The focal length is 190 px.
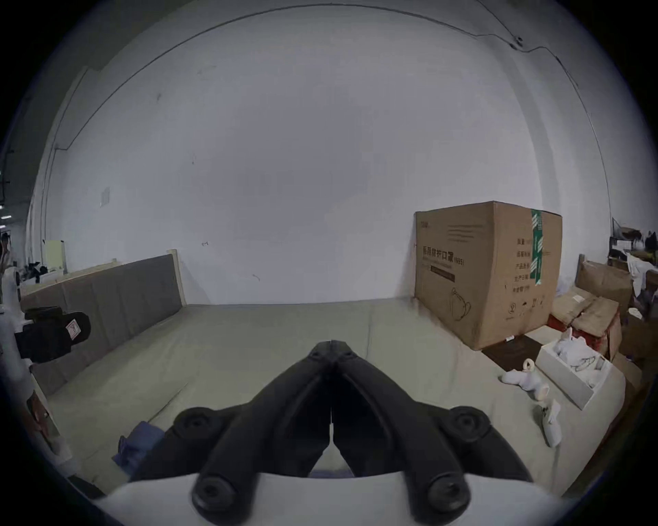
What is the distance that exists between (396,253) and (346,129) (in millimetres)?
760

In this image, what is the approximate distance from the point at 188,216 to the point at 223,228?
29.1 cm

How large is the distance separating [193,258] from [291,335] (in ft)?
2.824

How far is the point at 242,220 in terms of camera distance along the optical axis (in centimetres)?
102.7

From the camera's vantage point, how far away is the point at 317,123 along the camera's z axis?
3.014 feet

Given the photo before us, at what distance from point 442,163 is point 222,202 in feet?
4.380

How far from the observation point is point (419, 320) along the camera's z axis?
78.7 centimetres

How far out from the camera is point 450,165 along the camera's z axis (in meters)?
0.937

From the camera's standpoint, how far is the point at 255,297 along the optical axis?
1.102m

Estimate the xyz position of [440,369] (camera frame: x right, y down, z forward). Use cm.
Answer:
(32.8, 31.3, 45.8)

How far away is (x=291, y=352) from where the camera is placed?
620 mm

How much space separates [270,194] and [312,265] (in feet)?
1.517

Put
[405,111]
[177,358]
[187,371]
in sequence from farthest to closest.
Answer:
[405,111] → [177,358] → [187,371]

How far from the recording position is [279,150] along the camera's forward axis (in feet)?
3.130

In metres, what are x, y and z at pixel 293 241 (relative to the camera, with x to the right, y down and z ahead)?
(-0.193, -0.121, 1.047)

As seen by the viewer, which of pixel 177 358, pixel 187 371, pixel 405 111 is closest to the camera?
pixel 187 371

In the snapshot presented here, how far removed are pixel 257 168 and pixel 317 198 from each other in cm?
39.2

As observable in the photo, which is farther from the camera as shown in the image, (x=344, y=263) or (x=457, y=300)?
(x=344, y=263)

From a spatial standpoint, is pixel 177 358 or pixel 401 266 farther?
pixel 401 266

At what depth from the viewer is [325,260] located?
41.92 inches

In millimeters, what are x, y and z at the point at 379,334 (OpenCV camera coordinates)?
(197, 274, 707)

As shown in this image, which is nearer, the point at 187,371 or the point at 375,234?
the point at 187,371

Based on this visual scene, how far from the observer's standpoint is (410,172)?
0.968m
